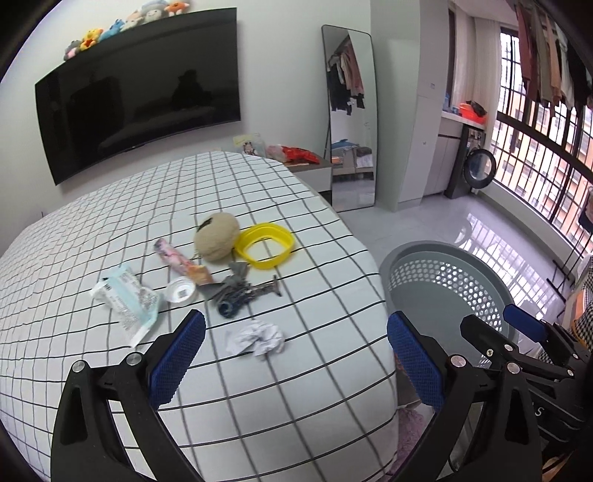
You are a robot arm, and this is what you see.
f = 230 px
The pale blue wrapper @ 126,300 vs the beige ball @ 217,237: is the first one farther from the camera?
(A) Yes
(B) No
B

Where along the depth axis is the grey basket @ 445,274, counting from the camera?
(A) 289 cm
(B) 38 cm
(C) 75 cm
(D) 147 cm
B

Estimate the true distance between the checked bed @ 111,230 and the pink packet @ 182,260.
(A) 52 cm
(B) 102 cm
(C) 27 cm
C

Tell me the distance from the viewpoint to the checked bed @ 111,230.
(A) 18 cm
(B) 35 cm
B

Camera-wise, the pink packet @ 182,260 or the crumpled paper @ 256,337, which is closer?
(A) the pink packet
(B) the crumpled paper
B

Tell me the distance from the viewpoint to the small round lid @ 181,291.
(A) 25 cm
(B) 12 cm
(C) 3 cm
(D) 6 cm
A

Looking at this photo, what's the depth of the point at 348,175?
(A) 163 cm
(B) 257 cm
A

Compute the depth of the point at 146,307 in camera coordinates.
(A) 29 cm
(B) 21 cm
B

